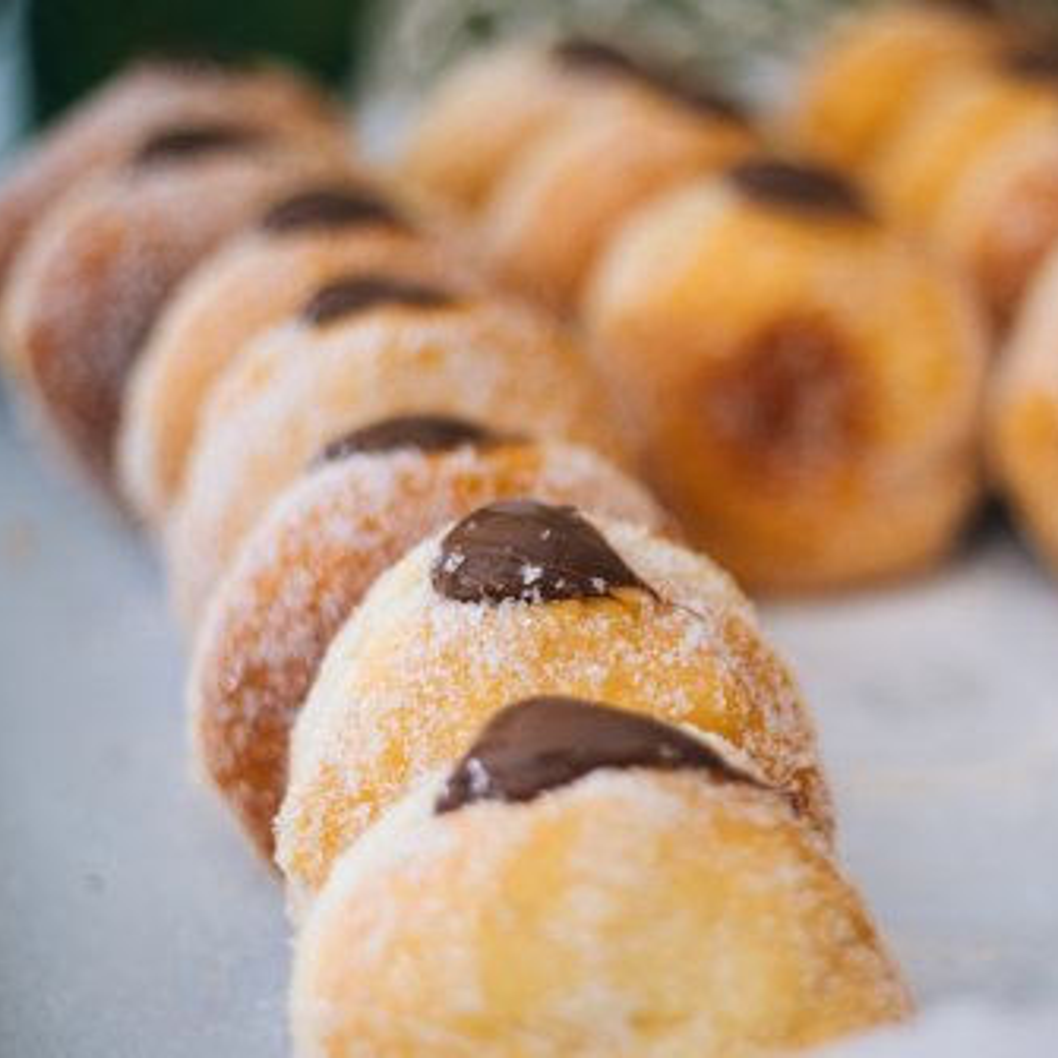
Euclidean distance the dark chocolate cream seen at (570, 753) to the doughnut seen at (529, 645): 1.8 inches
